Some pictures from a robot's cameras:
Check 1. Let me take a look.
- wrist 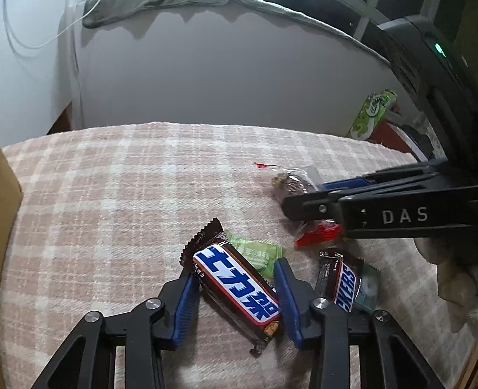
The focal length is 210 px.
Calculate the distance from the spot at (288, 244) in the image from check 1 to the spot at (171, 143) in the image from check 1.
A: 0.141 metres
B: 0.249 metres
A
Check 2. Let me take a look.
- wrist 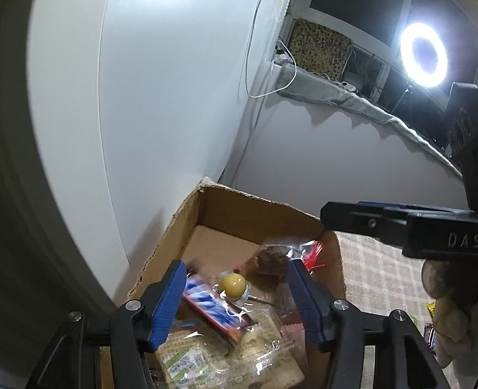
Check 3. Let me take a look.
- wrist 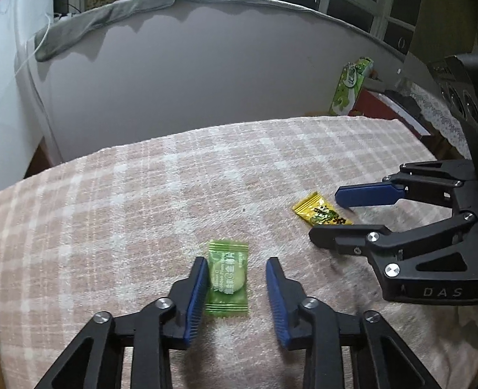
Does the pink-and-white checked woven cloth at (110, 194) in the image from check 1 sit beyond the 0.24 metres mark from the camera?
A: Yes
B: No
B
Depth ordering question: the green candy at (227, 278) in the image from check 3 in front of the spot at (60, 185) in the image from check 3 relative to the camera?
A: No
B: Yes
B
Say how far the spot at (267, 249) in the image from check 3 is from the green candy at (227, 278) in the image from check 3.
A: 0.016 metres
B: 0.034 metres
B
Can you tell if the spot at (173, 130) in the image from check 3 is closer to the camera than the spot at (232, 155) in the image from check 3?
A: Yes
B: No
B
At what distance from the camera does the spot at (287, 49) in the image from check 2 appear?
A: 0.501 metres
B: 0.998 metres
B
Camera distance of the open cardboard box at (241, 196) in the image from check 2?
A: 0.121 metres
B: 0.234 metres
B
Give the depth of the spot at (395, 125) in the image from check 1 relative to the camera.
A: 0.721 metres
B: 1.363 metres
A
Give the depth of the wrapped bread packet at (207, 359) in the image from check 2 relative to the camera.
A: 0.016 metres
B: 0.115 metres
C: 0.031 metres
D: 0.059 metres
B
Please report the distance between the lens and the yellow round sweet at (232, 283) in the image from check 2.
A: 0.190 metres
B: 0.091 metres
A
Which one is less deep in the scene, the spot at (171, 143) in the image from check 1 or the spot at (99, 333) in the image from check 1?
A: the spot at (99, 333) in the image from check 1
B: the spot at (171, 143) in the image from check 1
A
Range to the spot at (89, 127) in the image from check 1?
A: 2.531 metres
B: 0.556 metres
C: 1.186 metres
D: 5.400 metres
B
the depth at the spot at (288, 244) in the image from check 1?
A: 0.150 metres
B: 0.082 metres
A
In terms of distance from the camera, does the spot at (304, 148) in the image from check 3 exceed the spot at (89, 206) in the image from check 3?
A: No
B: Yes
B
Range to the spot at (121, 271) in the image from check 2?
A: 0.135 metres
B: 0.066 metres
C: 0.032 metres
A
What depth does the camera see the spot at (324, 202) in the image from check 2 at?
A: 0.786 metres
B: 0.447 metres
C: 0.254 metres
A
